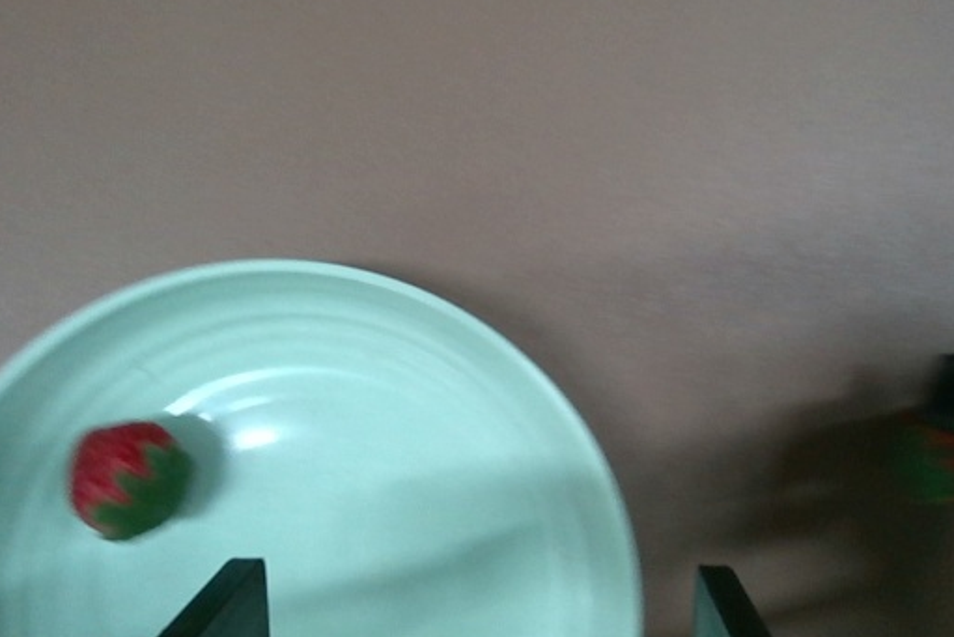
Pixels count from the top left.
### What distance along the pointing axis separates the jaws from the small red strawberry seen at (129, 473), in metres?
About 0.025 m

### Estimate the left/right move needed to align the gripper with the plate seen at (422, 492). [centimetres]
Left 2.1 cm

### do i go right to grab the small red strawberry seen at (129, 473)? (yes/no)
No

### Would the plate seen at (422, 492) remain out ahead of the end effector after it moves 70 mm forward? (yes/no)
No

